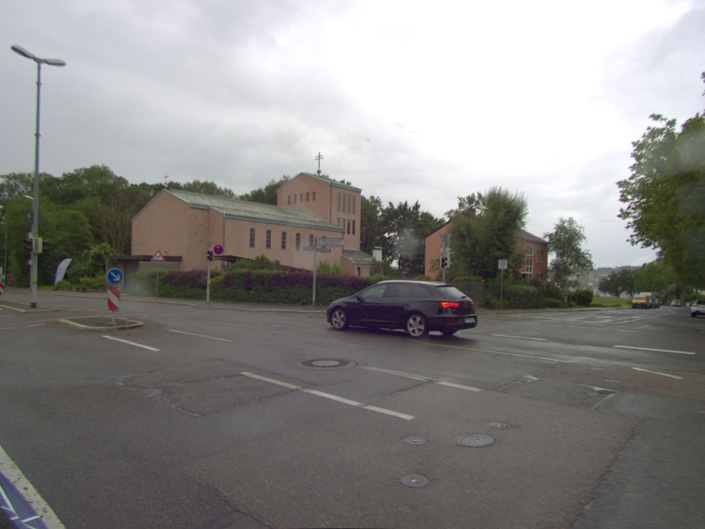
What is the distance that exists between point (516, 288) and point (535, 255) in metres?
19.3

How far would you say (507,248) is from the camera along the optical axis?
31.3m

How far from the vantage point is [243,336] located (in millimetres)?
11408

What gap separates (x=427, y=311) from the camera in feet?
34.9

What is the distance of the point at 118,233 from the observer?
68502 millimetres

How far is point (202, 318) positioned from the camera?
1773 centimetres

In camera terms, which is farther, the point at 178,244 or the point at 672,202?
the point at 178,244

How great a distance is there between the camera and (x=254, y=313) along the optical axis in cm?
2069

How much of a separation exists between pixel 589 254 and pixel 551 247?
4506 millimetres

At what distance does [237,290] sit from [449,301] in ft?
57.3

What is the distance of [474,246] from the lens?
32.3 meters

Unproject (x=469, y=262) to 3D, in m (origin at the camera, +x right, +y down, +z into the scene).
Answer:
(8.51, -0.11, 32.41)

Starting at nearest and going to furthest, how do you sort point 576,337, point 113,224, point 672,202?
point 576,337 → point 672,202 → point 113,224

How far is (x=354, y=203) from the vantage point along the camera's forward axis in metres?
72.7

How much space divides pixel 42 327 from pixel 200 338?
6.07 m

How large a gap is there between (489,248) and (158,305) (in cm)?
2238

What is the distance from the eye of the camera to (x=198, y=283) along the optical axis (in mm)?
28404

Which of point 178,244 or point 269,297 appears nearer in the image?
point 269,297

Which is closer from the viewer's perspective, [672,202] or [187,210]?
[672,202]

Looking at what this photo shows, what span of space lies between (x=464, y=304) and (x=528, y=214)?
23459 mm

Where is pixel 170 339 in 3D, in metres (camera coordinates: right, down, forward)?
(-4.27, 1.71, 10.20)

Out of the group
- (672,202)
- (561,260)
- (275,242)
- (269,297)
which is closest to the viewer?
(672,202)

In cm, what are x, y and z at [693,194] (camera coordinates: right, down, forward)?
(1582, -317, 2078)
